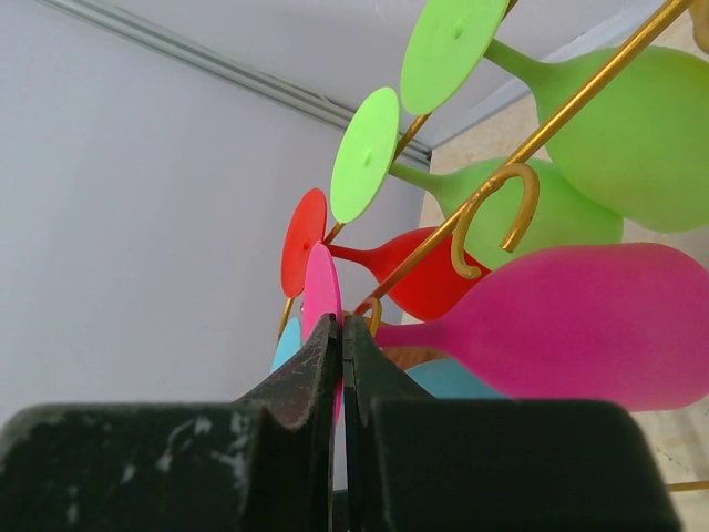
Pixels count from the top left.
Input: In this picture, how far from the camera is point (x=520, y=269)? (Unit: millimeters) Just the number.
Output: 184
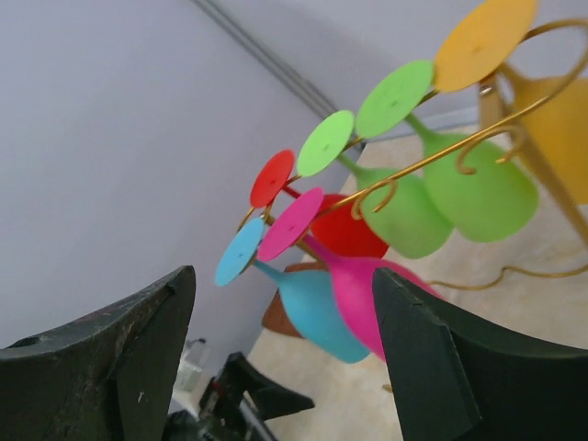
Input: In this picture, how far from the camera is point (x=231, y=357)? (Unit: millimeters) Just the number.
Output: 476
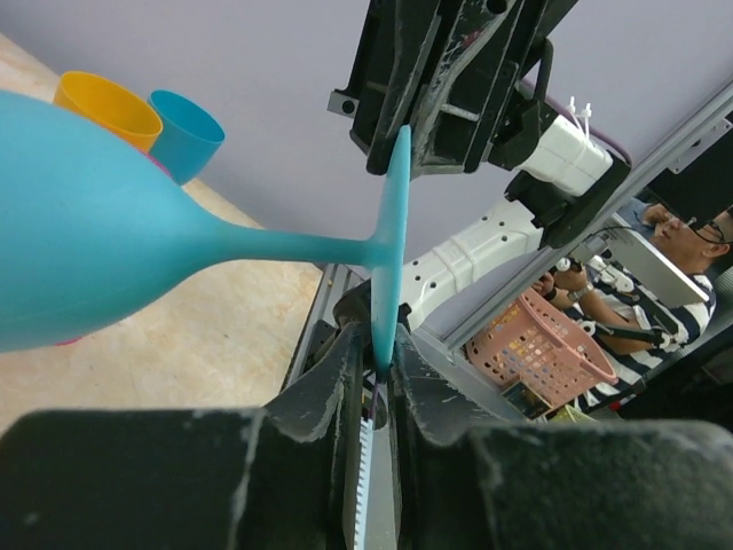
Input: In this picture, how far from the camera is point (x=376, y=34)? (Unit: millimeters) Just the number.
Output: 201
